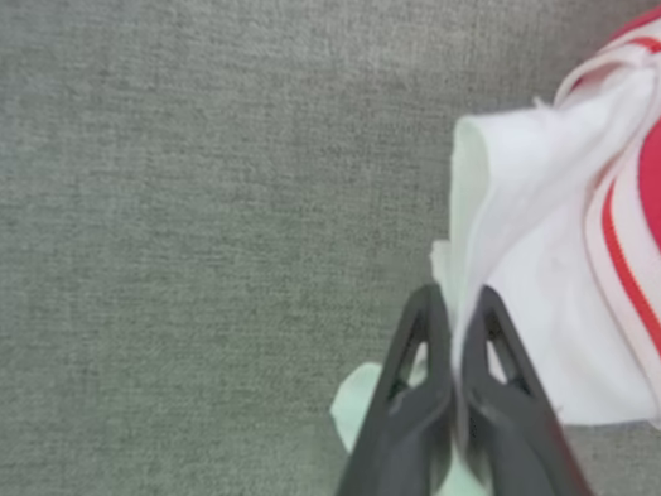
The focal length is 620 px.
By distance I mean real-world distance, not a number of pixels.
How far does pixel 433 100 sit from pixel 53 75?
0.077 metres

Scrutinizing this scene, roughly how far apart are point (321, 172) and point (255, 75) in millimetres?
24

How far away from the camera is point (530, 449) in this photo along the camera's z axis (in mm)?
67

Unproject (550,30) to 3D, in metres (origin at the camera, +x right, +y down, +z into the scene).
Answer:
(0.051, -0.051, 0.136)

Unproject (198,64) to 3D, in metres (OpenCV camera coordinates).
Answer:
(-0.027, -0.038, 0.133)

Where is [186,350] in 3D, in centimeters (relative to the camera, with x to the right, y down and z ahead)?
(-3.0, 2.2, 14.2)

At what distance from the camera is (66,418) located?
144 millimetres

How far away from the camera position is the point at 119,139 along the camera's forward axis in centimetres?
13.5

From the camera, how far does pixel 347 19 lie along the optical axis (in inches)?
5.24

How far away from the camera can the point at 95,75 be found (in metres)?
0.133

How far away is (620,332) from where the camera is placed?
0.383ft

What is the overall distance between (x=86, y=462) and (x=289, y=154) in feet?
0.257

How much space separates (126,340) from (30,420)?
0.026 meters

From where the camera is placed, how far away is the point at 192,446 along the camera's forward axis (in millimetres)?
146

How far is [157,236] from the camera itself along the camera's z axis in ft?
0.452

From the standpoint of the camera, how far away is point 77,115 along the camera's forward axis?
0.440ft

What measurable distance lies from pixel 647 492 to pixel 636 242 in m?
0.086
